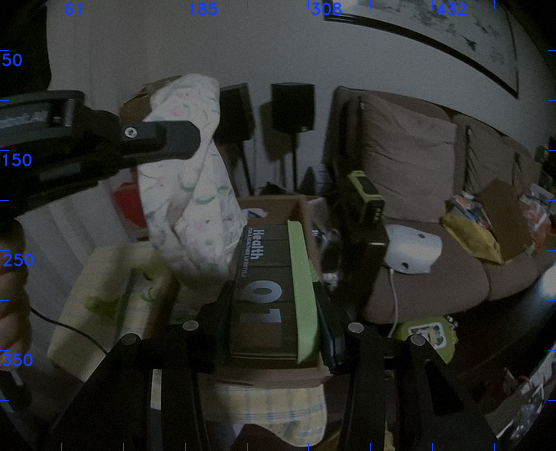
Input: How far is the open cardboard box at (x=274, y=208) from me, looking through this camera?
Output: about 46.4 cm
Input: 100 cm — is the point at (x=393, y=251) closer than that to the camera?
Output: yes
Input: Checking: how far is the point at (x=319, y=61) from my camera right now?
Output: about 71.8 cm
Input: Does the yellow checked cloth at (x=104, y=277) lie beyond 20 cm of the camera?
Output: yes
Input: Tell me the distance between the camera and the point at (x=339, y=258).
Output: about 56.8 cm
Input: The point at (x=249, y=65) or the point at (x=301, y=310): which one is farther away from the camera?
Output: the point at (x=249, y=65)
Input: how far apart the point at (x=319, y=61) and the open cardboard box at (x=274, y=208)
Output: about 77.4 cm
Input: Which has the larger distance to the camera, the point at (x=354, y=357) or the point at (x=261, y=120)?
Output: the point at (x=261, y=120)
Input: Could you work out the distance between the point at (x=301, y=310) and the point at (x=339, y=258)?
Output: about 51.0 cm
